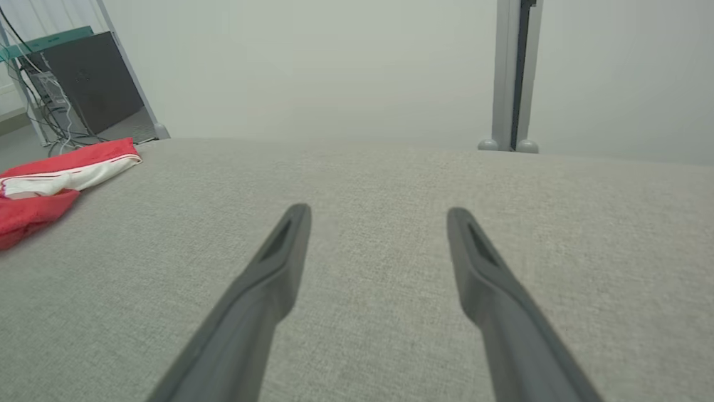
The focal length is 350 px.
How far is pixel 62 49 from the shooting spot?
1.65 metres

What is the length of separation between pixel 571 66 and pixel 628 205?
363 millimetres

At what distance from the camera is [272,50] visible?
739mm

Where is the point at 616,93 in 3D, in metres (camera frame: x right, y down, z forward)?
(0.403, -0.168, 0.504)

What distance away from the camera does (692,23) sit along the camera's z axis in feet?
1.37

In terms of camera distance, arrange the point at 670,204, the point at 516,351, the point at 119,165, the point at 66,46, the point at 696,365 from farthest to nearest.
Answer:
the point at 66,46 > the point at 119,165 > the point at 670,204 > the point at 696,365 > the point at 516,351

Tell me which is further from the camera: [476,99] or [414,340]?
[476,99]

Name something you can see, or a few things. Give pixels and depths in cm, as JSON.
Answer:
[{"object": "garment", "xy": [7, 199], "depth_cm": 35.4}]

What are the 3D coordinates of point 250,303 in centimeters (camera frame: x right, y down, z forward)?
(-2.2, 2.1, 7.3)

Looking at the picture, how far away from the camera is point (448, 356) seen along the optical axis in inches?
6.91

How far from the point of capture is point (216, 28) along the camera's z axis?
77.4 centimetres

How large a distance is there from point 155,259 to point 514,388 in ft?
0.97

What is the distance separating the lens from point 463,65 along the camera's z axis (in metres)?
0.58

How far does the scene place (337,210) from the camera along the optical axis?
0.978ft

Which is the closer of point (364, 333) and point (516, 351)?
point (516, 351)

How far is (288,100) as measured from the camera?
79.8 centimetres

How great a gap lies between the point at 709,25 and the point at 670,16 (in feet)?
0.17

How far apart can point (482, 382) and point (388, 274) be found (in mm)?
86
